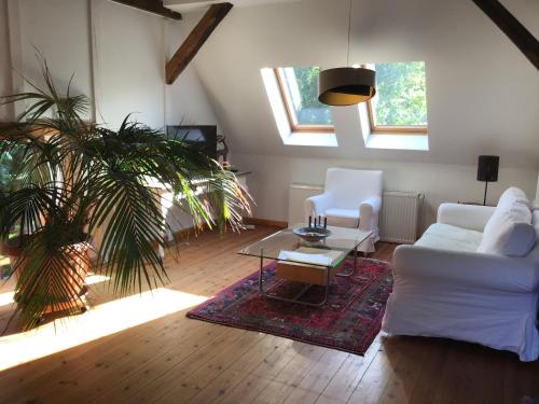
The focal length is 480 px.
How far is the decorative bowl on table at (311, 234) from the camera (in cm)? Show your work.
Opposite edges: (293, 232), (330, 233)
True size ≈ 31.1 cm
Size in pixels = √((330 - 293)² + (233 - 232)²) = 37 px
Distance = focal length · true size / size in pixels = 480 · 31.1 / 37 = 403.5 cm
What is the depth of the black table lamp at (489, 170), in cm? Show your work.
Opposite edges: (488, 155), (488, 182)
True size ≈ 27.3 cm
Size in pixels = 182 - 155 = 27 px
Distance = focal length · true size / size in pixels = 480 · 27.3 / 27 = 485.3 cm
